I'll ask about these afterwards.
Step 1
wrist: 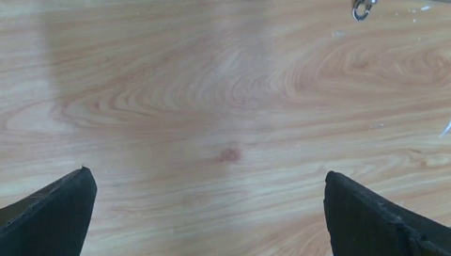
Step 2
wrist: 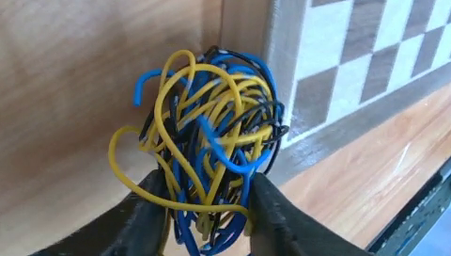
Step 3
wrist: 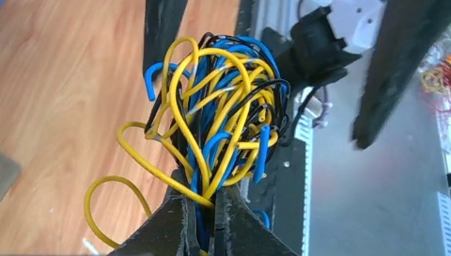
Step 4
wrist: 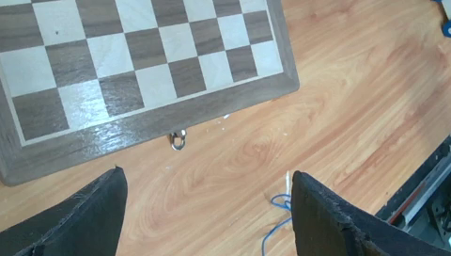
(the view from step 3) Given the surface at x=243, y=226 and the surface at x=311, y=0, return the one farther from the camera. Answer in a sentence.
The surface at x=311, y=0 is further away.
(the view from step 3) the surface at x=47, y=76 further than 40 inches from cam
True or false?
False.
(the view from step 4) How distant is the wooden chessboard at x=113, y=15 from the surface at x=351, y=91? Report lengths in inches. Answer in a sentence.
They're about 12.5 inches apart.
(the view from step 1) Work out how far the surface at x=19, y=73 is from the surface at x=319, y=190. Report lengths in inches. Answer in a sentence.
That's roughly 9.9 inches.
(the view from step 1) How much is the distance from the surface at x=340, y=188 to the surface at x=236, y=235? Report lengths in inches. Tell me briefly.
Close to 8.7 inches.
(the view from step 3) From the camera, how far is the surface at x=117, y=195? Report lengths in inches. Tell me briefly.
Roughly 16.6 inches.
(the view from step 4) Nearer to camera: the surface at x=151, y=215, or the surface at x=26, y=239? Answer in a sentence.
I'd say the surface at x=26, y=239.
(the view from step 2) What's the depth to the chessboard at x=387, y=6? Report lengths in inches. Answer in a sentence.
I'd say 7.7 inches.
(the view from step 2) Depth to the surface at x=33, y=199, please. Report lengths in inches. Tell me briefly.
Maybe 5.3 inches.
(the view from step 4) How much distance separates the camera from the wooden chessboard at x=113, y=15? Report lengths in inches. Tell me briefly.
12.2 inches from the camera.
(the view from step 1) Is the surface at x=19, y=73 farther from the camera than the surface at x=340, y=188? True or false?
True.
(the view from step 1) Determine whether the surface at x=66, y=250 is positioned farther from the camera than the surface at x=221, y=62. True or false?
False.
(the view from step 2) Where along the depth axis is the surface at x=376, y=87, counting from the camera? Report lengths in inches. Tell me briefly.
About 9.1 inches from the camera.
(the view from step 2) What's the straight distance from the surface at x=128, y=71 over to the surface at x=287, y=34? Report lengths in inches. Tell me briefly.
Roughly 2.3 inches.
